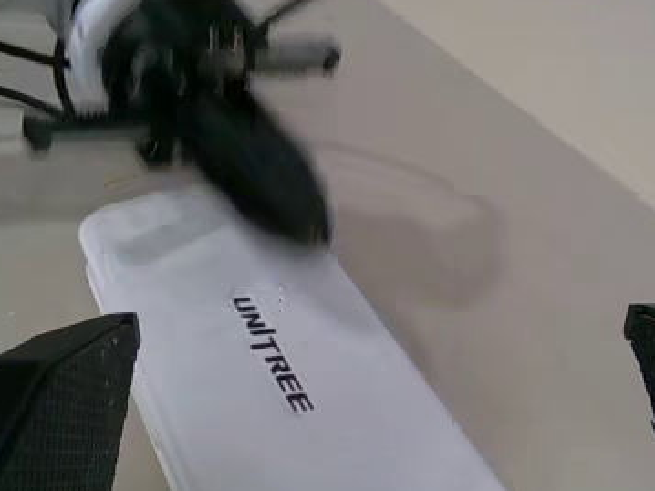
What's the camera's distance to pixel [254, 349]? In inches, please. Roughly 10 in.
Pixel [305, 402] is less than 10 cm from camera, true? Nope
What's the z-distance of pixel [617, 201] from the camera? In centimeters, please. That's 40 cm.
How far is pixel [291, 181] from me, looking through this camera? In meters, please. Maybe 0.24 m.
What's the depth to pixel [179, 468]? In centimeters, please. The camera is 22 cm from pixel [179, 468].
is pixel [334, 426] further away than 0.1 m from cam Yep
